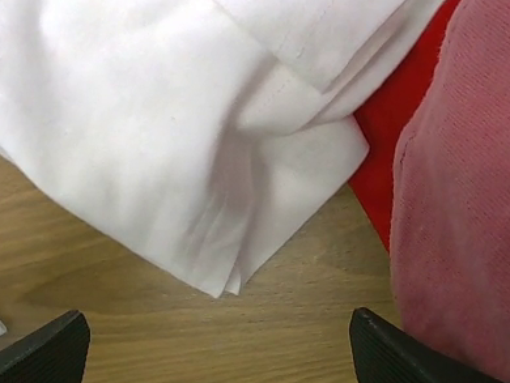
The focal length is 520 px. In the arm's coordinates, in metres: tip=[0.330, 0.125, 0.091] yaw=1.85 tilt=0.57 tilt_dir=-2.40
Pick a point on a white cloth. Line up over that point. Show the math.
White cloth: at (170, 81)
Where the gripper would land: (270, 238)
Offset right in the image ≈ -0.027 m
Offset up in the image ≈ 0.064 m
Image right, in the arm's axes = (cos(yaw), sin(yaw)) = (cos(1.85), sin(1.85)) = (-0.276, 0.961)
Image up, in the arm's axes = (-sin(yaw), cos(yaw)) = (-0.961, -0.276)
Move = offset right × image right + offset up × image up = -0.027 × (-0.276, 0.961) + 0.064 × (-0.961, -0.276) = (-0.054, -0.044) m
New position = tip + move = (0.330, 0.125) + (-0.054, -0.044) = (0.276, 0.081) m
Distance to move = √((-0.054)² + (-0.044)²) = 0.070 m
Already lined up (within 0.02 m)? 0.070 ≥ 0.02, so no
